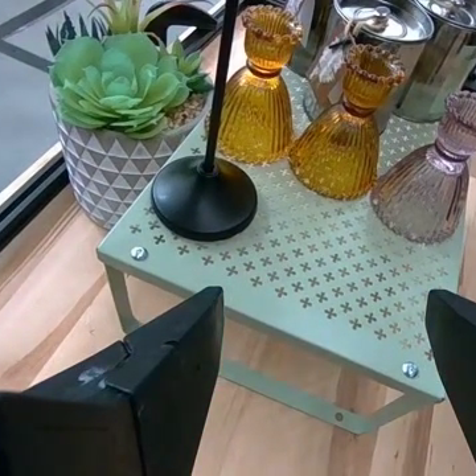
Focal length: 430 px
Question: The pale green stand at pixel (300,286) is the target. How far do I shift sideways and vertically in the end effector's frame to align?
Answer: 0.4 centimeters to the left; 6.1 centimeters down

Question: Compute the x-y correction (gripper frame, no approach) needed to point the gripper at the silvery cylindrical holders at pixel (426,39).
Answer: 8.5 centimeters to the right; 8.7 centimeters up

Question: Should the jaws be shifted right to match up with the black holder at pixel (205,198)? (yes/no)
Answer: no

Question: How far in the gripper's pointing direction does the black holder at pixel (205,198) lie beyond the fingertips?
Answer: 16.5 centimeters

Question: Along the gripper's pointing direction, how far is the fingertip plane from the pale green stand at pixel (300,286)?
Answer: 14.3 centimeters

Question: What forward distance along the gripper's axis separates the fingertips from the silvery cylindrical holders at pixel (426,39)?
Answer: 23.4 centimeters

